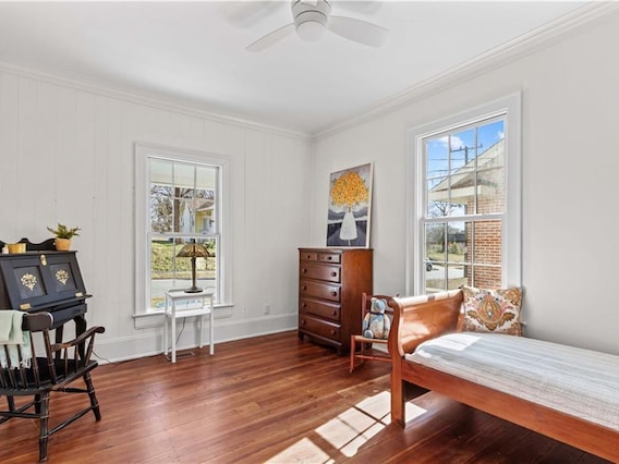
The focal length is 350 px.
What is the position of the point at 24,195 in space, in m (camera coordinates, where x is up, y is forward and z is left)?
(0.32, 3.06, 2.53)

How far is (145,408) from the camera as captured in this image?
8.26ft

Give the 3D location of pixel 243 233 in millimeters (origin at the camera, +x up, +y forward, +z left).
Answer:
(-21, 4417, 836)

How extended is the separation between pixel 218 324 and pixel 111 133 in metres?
2.39

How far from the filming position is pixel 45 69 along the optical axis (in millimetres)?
3085

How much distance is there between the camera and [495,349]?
7.41 ft

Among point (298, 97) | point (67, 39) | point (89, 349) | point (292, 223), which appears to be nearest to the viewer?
point (89, 349)

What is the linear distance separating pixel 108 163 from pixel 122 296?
53.5 inches

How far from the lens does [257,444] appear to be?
2102 mm

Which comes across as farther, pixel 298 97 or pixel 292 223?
pixel 292 223

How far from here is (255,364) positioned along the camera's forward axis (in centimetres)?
345

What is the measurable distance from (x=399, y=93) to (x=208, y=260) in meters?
2.83

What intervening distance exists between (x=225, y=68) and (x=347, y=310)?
8.79 feet

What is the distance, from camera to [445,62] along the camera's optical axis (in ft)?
9.95

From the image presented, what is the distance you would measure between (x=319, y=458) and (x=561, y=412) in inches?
49.5

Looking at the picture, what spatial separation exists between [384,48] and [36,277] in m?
3.18

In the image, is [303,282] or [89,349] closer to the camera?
[89,349]

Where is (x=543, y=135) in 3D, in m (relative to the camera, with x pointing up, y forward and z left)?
(0.71, 2.64, -1.72)

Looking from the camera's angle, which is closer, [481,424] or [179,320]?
[481,424]

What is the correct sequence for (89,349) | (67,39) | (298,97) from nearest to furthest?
1. (89,349)
2. (67,39)
3. (298,97)

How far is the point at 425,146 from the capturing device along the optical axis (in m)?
3.56

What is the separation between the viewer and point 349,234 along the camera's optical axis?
14.2 feet

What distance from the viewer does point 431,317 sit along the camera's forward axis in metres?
2.69
